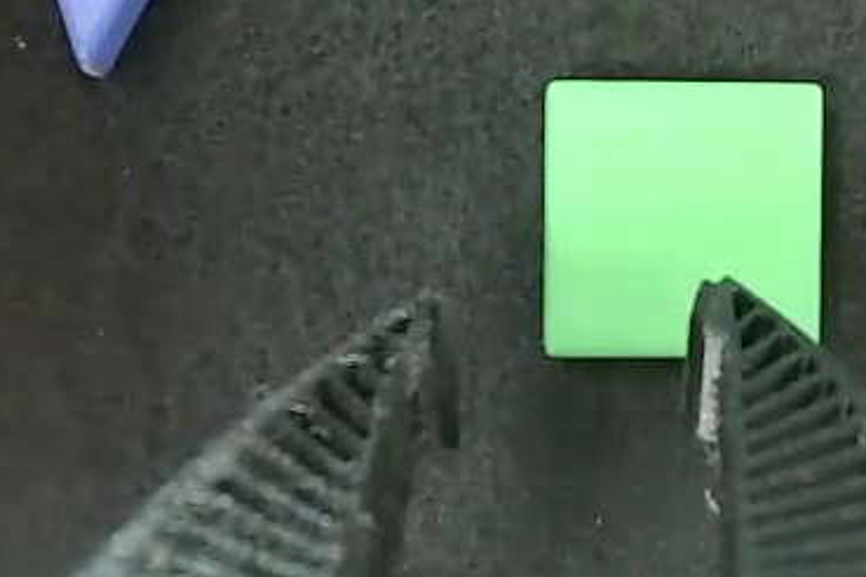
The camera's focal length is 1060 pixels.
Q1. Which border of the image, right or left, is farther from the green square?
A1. left

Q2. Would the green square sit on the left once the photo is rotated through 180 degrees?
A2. yes

